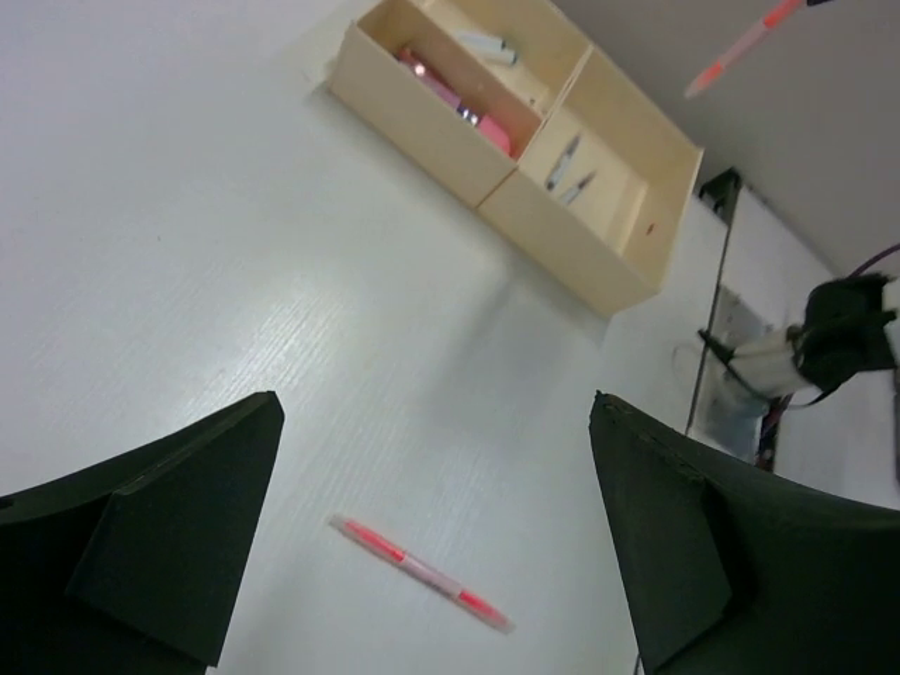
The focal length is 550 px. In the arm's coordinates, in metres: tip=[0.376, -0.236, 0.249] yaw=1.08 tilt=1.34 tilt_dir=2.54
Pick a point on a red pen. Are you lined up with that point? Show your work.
Red pen: at (367, 537)
Going straight down, the gripper lands at: (277, 515)
Error right in the image ≈ 0.060 m
Error up in the image ≈ -0.010 m
Image right, in the arm's axes = (cos(yaw), sin(yaw)) = (cos(1.08), sin(1.08)) = (0.471, 0.882)
Image up, in the arm's axes = (-sin(yaw), cos(yaw)) = (-0.882, 0.471)
Move = error right × image right + error up × image up = 0.060 × (0.471, 0.882) + (-0.010) × (-0.882, 0.471) = (0.037, 0.048) m
New position = tip + move = (0.376, -0.236) + (0.037, 0.048) = (0.413, -0.188) m
Distance to move = √(0.037² + 0.048²) = 0.061 m
Lined up (within 0.02 m)? 0.061 ≥ 0.02, so no
